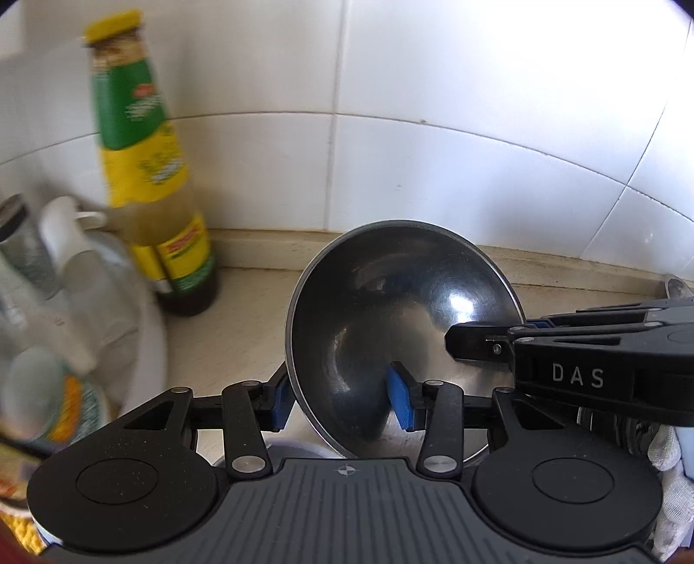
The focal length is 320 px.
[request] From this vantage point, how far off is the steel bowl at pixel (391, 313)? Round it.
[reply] 16 centimeters.
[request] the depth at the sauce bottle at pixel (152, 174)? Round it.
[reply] 17 centimeters.
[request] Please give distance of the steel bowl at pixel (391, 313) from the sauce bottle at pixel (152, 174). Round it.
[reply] 17 centimeters.
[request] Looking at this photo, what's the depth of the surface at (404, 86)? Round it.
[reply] 20 centimeters.
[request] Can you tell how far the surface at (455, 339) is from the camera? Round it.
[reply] 15 centimeters.
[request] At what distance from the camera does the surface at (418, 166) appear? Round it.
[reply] 26 centimeters.
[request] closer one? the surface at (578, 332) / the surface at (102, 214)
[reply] The surface at (578, 332).
